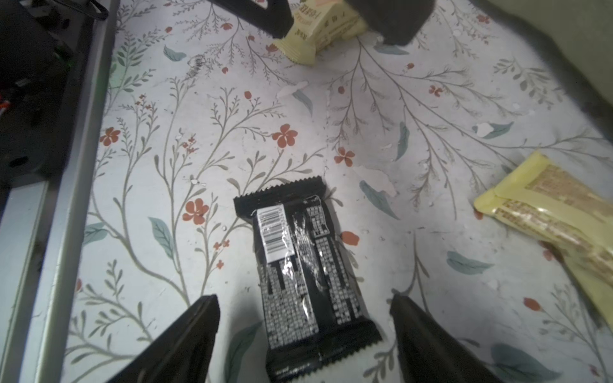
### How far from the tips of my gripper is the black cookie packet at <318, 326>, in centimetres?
About 1.4 cm straight-line.

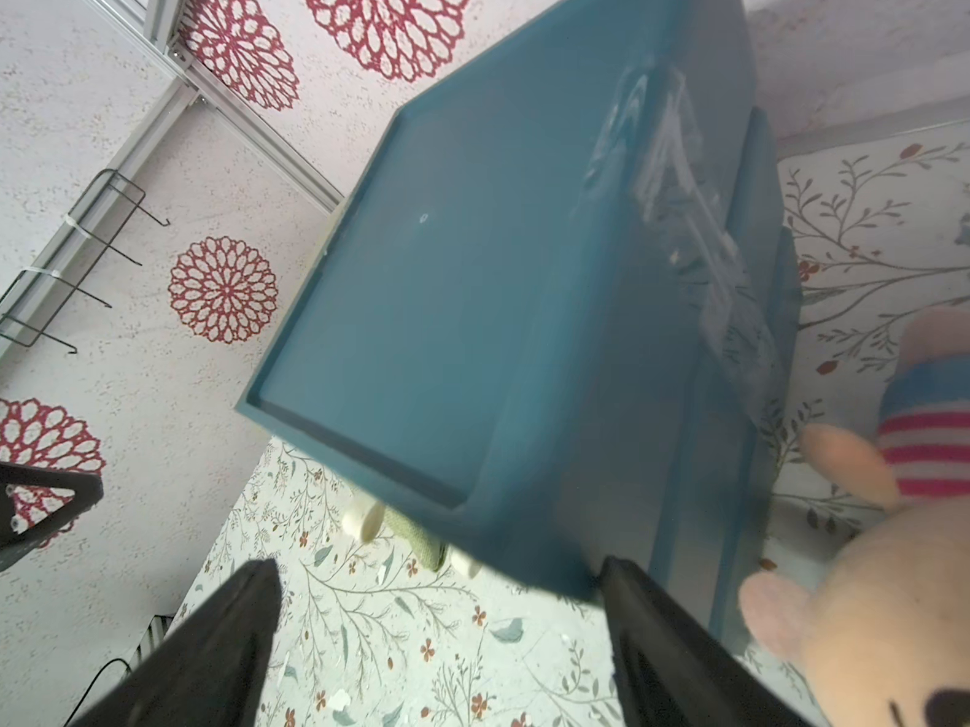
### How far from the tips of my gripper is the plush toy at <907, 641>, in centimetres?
About 15.2 cm straight-line.

